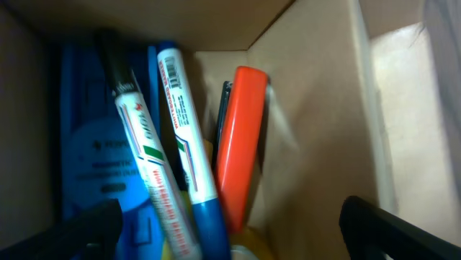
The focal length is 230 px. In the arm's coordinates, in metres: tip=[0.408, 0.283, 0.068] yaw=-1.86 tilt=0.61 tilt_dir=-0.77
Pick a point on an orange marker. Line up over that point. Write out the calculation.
Orange marker: pixel (243, 115)
Going straight down, the gripper lands at: (209, 199)
Offset right in the picture ~ 0.021 m
Offset up in the picture ~ 0.047 m
Picture right, in the arm's axes = (cos(yaw), sin(yaw)) = (cos(-1.86), sin(-1.86)) = (-0.285, -0.958)
Picture up, in the arm's axes = (-sin(yaw), cos(yaw)) = (0.958, -0.285)
Move = offset right * picture right + offset up * picture up = 0.021 * (-0.285, -0.958) + 0.047 * (0.958, -0.285) = (0.039, -0.034) m
Goal = tip + move = (0.408, 0.283) + (0.039, -0.034) = (0.447, 0.249) m
Length of the move = sqrt(0.039**2 + (-0.034)**2) = 0.052 m
Lined up to begin with (within 0.02 m)? 0.052 >= 0.02, so no
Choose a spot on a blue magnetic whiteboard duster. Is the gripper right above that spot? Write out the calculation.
Blue magnetic whiteboard duster: pixel (99, 169)
Going straight down, the gripper lands at: (209, 199)
Offset right in the picture ~ -0.058 m
Offset up in the picture ~ 0.015 m
Picture right, in the arm's axes = (cos(yaw), sin(yaw)) = (cos(-1.86), sin(-1.86)) = (-0.285, -0.958)
Picture up, in the arm's axes = (-sin(yaw), cos(yaw)) = (0.958, -0.285)
Move = offset right * picture right + offset up * picture up = -0.058 * (-0.285, -0.958) + 0.015 * (0.958, -0.285) = (0.031, 0.051) m
Goal = tip + move = (0.408, 0.283) + (0.031, 0.051) = (0.439, 0.334) m
Length of the move = sqrt(0.031**2 + 0.051**2) = 0.060 m
Lined up (within 0.02 m)? 0.060 >= 0.02, so no
